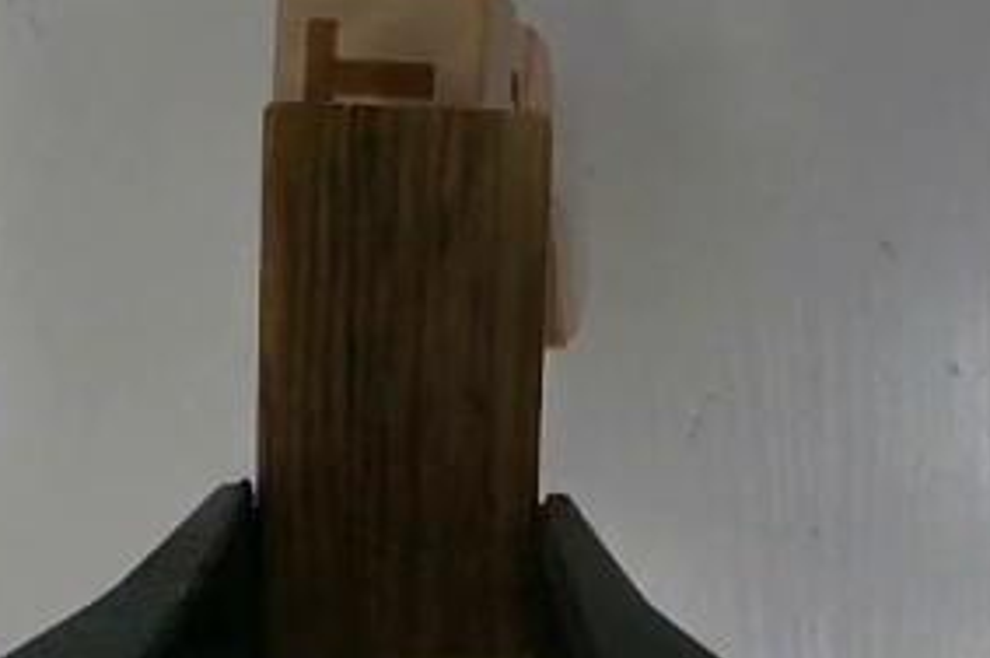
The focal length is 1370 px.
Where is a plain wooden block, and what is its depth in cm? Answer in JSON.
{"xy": [404, 215], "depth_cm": 14.3}
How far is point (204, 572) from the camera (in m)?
0.118
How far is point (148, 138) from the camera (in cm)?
31.6
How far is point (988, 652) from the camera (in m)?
0.296
